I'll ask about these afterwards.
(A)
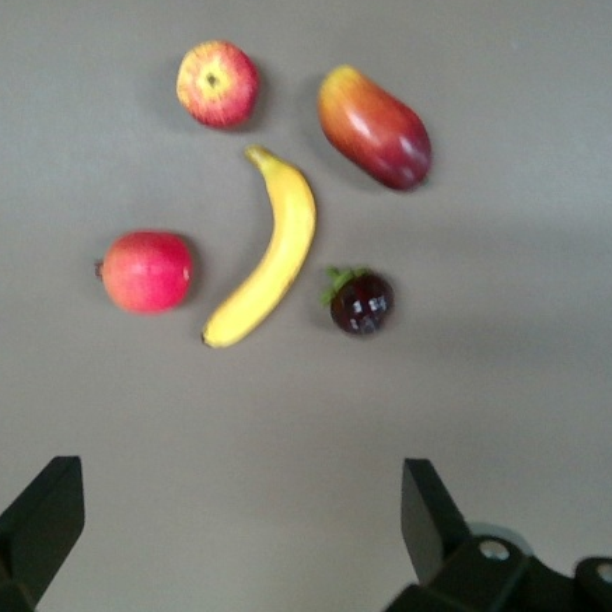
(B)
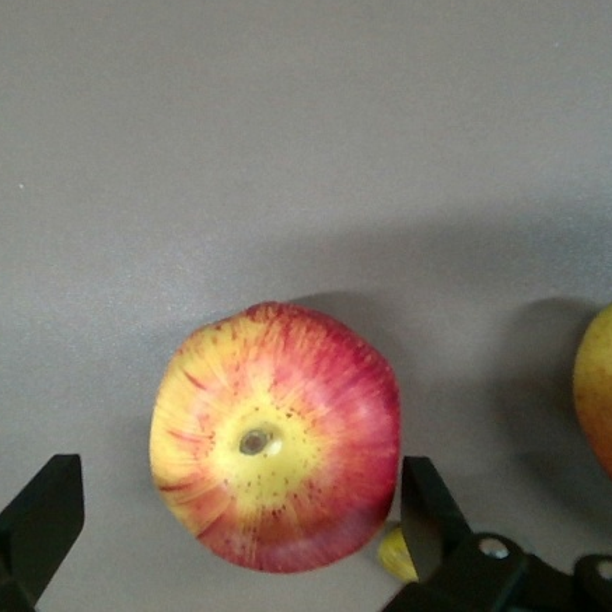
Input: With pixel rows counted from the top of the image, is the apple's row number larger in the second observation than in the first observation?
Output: yes
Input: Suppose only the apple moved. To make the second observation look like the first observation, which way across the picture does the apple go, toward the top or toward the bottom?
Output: toward the top
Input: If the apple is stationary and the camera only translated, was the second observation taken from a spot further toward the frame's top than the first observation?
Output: yes
